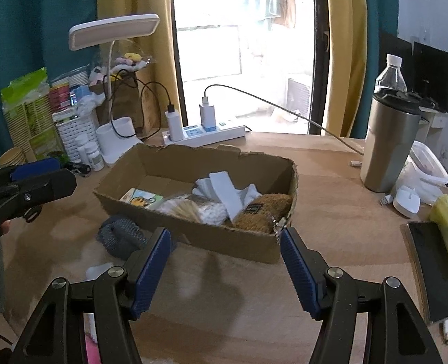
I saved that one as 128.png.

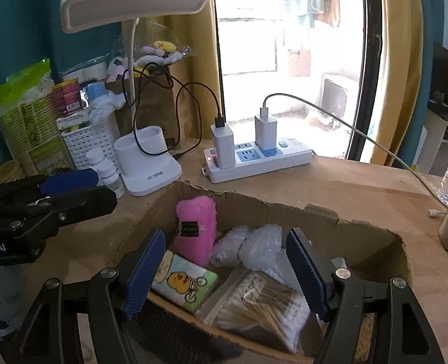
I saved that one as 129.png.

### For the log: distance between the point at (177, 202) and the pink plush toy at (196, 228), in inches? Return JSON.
{"estimate_in": 2.1}

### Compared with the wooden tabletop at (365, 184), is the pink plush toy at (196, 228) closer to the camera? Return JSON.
{"estimate": true}

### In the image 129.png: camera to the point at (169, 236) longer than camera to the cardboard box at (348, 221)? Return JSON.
{"estimate": true}

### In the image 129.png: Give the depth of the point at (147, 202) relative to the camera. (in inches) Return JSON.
{"estimate_in": 12.5}

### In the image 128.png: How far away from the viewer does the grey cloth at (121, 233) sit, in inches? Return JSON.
{"estimate_in": 9.3}

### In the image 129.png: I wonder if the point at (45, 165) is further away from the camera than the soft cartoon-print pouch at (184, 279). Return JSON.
{"estimate": true}

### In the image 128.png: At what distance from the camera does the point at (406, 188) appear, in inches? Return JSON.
{"estimate_in": 9.9}

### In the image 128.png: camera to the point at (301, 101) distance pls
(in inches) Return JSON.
{"estimate_in": 65.6}

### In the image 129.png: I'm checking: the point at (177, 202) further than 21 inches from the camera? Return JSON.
{"estimate": false}

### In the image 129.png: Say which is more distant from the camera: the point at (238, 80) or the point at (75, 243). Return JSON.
{"estimate": "point at (238, 80)"}

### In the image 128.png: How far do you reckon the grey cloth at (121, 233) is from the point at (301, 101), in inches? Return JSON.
{"estimate_in": 71.4}

